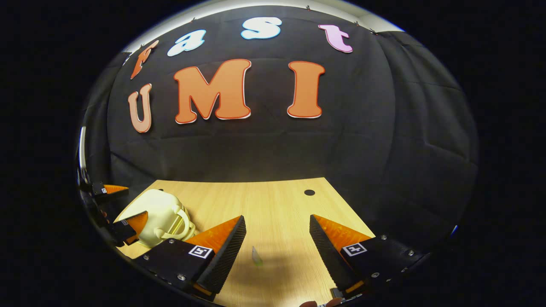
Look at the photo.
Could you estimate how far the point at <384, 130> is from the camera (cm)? I'd estimate 53.2 cm.
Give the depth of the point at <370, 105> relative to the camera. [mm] Approximately 534 mm.
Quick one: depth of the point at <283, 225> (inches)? I'd estimate 17.1 in.
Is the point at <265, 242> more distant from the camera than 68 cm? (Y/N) N
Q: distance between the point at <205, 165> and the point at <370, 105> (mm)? About 933 mm.
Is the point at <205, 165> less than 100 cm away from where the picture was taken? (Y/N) Y
